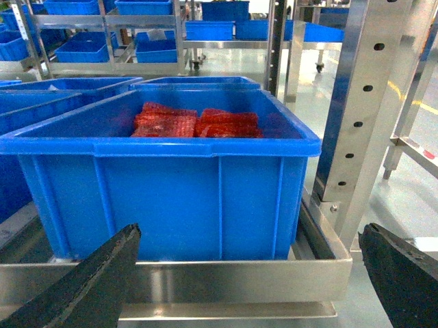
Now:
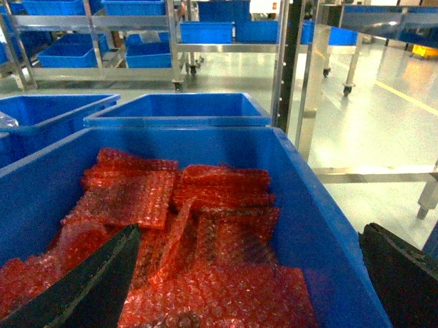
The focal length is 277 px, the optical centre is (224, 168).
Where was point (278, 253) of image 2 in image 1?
hidden
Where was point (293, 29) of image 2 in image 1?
[278, 24]
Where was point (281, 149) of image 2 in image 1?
[265, 97]
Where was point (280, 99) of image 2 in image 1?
[270, 78]
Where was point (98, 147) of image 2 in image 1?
[142, 102]
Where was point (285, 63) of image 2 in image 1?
[273, 50]
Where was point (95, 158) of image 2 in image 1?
[141, 108]
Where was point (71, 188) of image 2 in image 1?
[129, 124]
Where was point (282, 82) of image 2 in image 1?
[271, 64]
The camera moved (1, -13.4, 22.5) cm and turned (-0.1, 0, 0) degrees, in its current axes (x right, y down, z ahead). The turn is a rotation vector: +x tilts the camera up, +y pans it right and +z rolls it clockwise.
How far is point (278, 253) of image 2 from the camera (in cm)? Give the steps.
Same point in image 1: hidden, so can't triangulate
Depth by eye ≈ 37.8 cm
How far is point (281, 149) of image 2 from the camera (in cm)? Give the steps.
Same point in image 1: (265, 97)
Lens distortion: small
Without the rotation = (265, 97) rotated by (0.1, 0, 0) degrees = (265, 96)
Disparity in y = 96 - 149 = -53 px
Pixels from centre = 96 - 168 = -72 px
Depth = (focal length · move down - pixels from centre · move ahead) / disparity = (277 · (-13.4) - (-72) · 22.5) / (-53) = (-3711.8 - (-1620)) / (-53) = -2091.8 / (-53) = 39.5 cm
